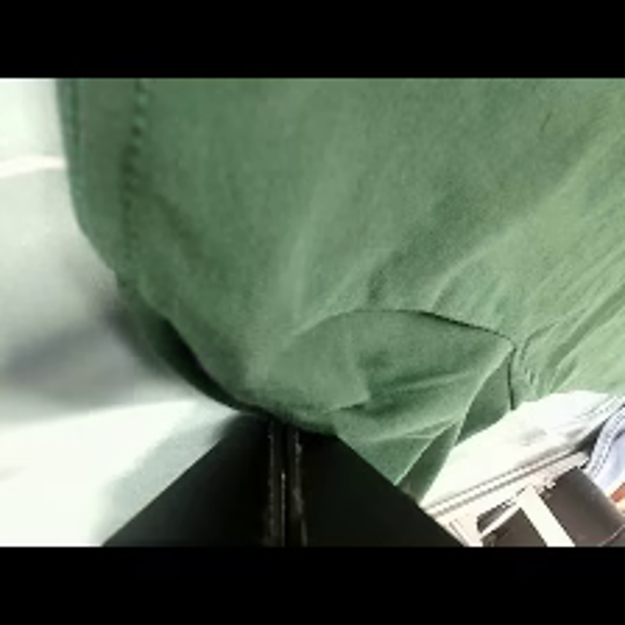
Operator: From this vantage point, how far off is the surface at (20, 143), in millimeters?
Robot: 86
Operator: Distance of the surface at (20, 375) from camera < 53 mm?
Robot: no
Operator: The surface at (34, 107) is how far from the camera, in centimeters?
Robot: 8.3
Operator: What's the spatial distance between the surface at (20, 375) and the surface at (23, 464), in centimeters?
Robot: 2.9
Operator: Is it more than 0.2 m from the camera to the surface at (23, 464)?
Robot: no
